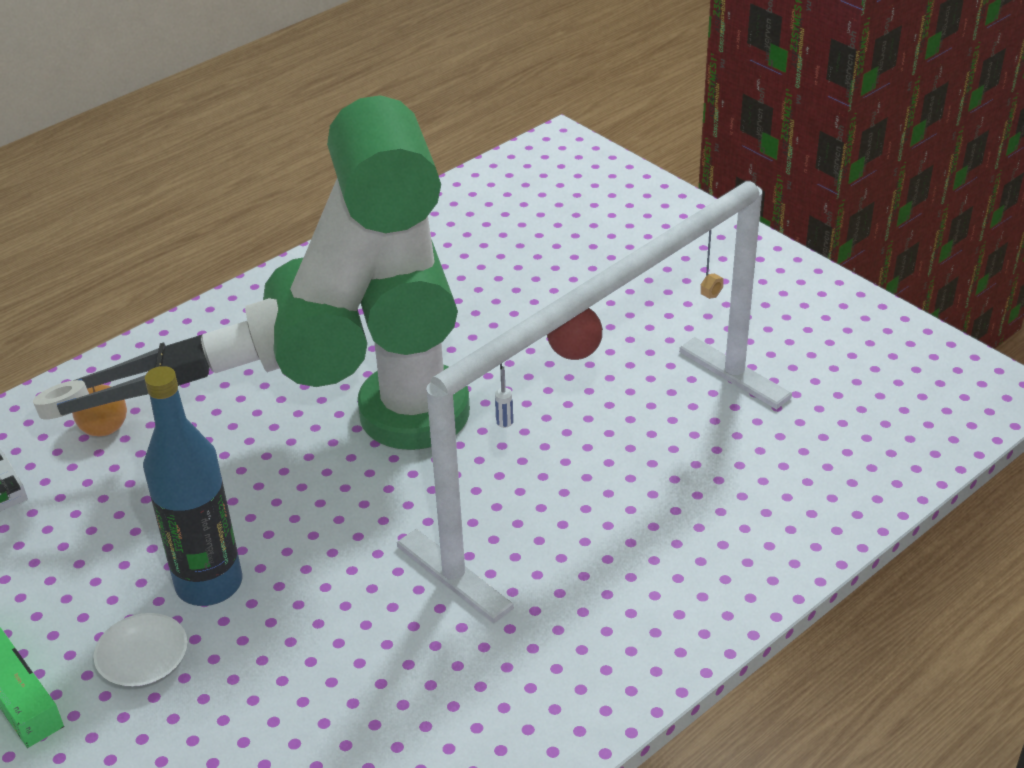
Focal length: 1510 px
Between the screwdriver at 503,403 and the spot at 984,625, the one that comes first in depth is the screwdriver at 503,403.
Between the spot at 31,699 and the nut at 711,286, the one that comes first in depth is the spot at 31,699.
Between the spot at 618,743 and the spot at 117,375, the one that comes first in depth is the spot at 618,743.
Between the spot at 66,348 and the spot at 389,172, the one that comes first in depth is the spot at 389,172.
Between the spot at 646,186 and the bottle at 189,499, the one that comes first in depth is the bottle at 189,499.
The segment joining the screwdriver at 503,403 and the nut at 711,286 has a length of 1.1 feet.
